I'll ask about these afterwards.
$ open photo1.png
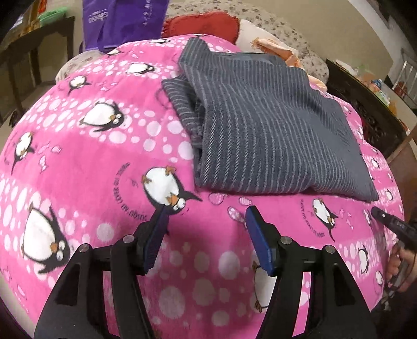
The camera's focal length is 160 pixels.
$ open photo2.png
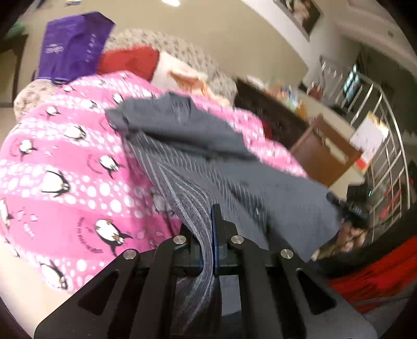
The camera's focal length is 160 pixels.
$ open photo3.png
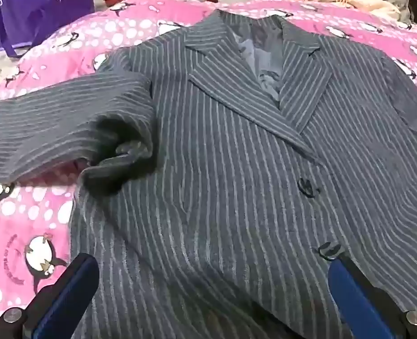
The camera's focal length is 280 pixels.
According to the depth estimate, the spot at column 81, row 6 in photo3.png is 58 centimeters from the camera.
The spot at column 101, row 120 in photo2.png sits 31 centimeters from the camera.
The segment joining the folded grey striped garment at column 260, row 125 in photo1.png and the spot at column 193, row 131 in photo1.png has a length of 7 centimeters.
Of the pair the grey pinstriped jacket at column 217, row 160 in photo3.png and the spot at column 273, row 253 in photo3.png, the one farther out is the grey pinstriped jacket at column 217, row 160 in photo3.png.
